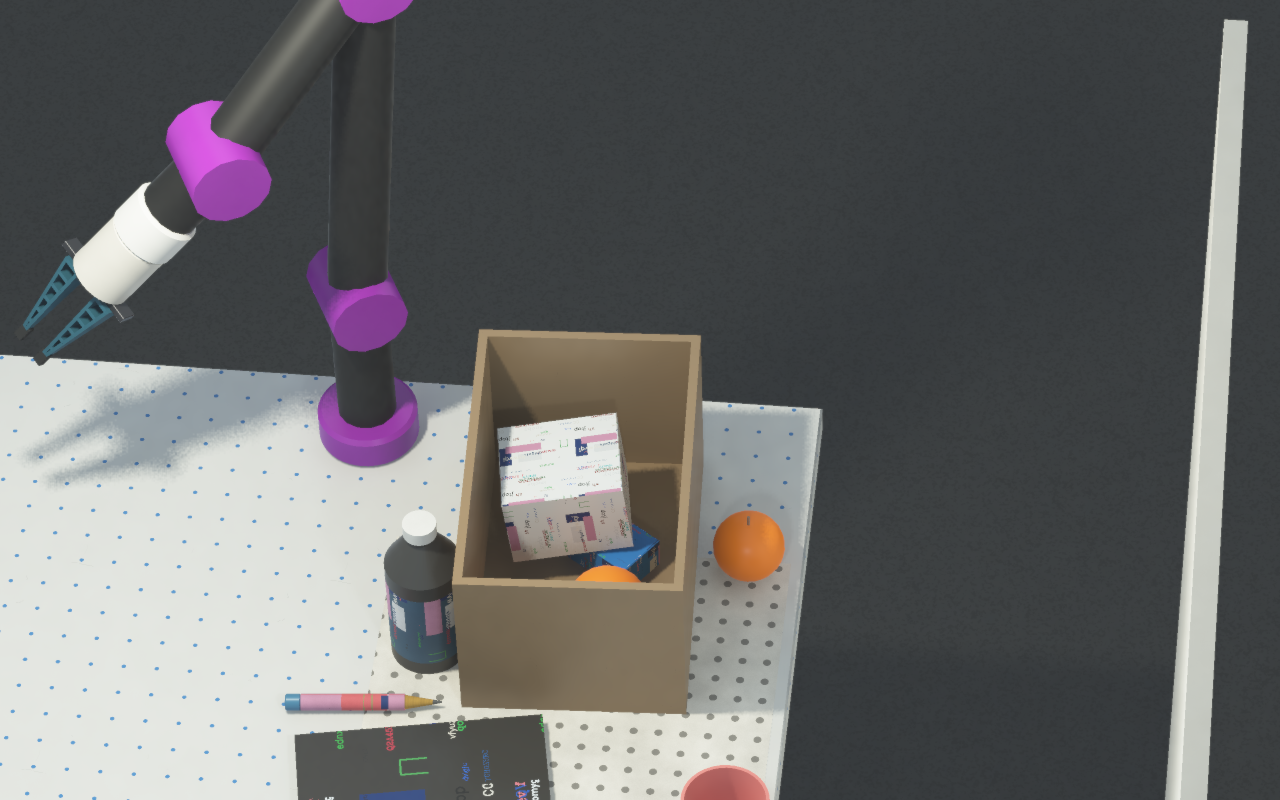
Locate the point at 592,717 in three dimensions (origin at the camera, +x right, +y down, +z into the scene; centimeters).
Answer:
(-4.2, 28.1, 485.6)

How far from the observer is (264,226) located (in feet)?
20.406

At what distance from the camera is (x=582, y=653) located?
4800 millimetres

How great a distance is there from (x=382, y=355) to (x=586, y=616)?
37.0cm

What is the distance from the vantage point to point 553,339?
4.932 meters

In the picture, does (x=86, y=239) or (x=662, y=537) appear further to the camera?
(x=86, y=239)

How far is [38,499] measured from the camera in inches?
198.56

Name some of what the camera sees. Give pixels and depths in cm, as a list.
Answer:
- marker [354, 702]: 485.7 cm

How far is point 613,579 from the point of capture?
15.929ft

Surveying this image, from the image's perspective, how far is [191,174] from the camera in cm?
467.3

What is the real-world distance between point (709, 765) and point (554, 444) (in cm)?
33.2

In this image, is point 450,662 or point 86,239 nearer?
point 450,662

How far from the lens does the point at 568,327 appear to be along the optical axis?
610.4 centimetres

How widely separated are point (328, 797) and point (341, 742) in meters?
0.062

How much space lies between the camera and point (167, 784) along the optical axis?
481.7 cm

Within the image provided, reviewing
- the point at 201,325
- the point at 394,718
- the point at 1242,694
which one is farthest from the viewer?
the point at 201,325

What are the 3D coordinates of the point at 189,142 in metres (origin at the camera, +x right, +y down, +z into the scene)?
(-0.385, -0.220, 4.685)

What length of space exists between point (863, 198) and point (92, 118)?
2.954 feet
